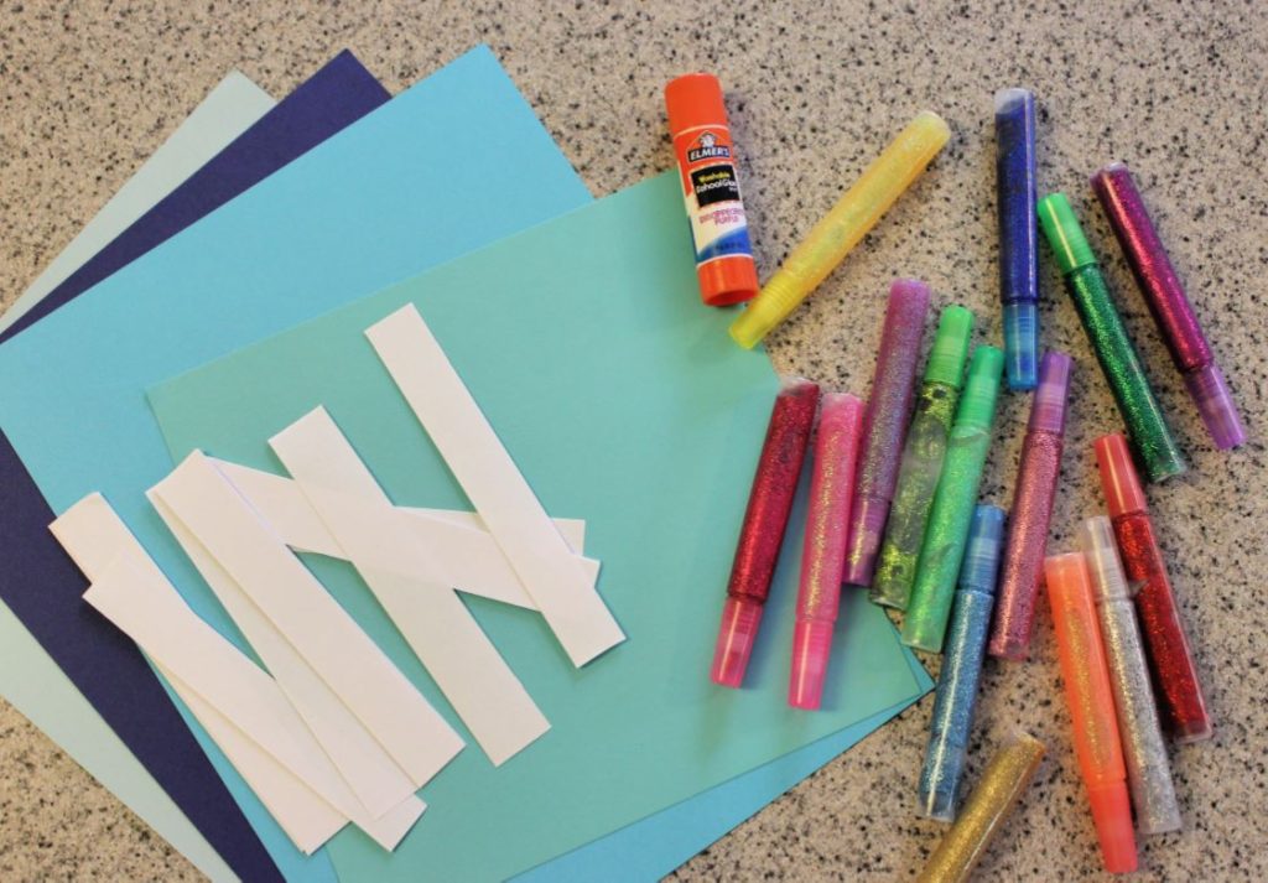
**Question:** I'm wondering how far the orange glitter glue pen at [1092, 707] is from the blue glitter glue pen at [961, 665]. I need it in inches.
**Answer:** Around 1.9 inches.

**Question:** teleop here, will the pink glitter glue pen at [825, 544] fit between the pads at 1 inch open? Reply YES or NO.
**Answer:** YES.

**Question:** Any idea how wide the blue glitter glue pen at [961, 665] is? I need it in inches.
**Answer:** Around 0.5 inches.

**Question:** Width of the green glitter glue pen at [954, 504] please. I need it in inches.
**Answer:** Around 0.6 inches.

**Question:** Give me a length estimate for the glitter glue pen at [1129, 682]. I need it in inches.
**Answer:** Around 4.5 inches.

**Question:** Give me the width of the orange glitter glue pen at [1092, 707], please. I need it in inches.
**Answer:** Around 0.6 inches.

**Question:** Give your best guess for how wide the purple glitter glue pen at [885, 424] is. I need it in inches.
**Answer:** Around 0.6 inches.

